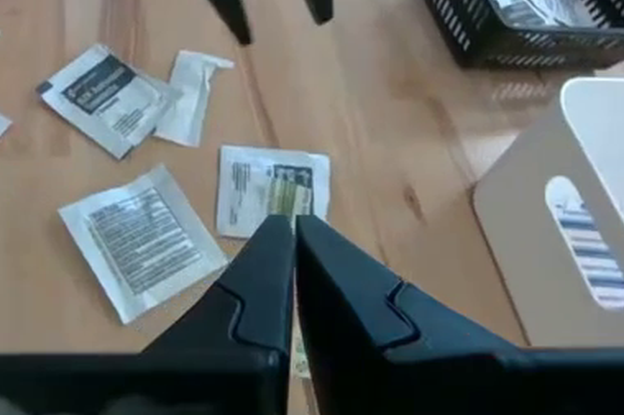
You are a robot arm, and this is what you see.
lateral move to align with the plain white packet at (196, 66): 4 centimetres left.
